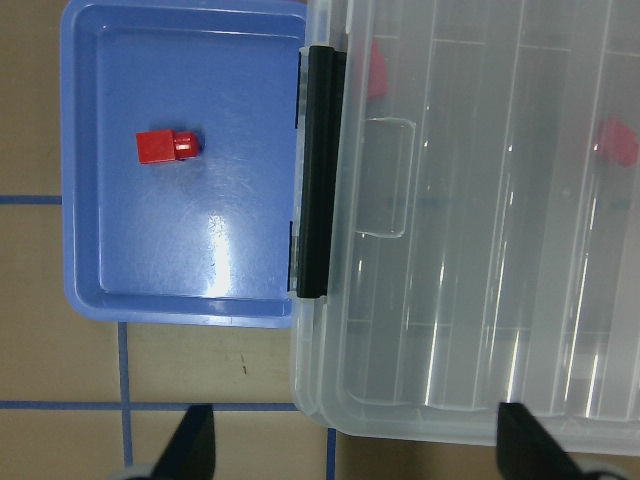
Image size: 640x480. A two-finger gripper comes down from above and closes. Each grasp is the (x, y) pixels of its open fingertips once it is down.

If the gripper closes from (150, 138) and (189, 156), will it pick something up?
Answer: No

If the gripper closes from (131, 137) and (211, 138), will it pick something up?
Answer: Yes

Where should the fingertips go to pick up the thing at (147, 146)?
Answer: [[169, 121], [174, 172]]

